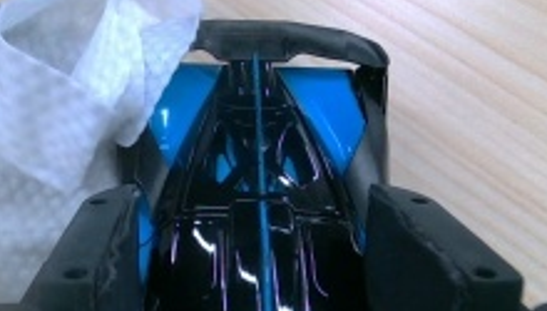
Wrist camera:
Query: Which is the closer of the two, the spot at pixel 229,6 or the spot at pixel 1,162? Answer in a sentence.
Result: Comparing how far the spot at pixel 229,6 and the spot at pixel 1,162 are from the camera, the nearer is the spot at pixel 1,162.
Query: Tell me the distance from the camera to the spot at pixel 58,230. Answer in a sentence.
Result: From the viewpoint of this photo, the spot at pixel 58,230 is 0.116 m away.
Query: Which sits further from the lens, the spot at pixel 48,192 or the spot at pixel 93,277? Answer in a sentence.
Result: Comparing the spot at pixel 93,277 with the spot at pixel 48,192, the object at greater depth is the spot at pixel 48,192.
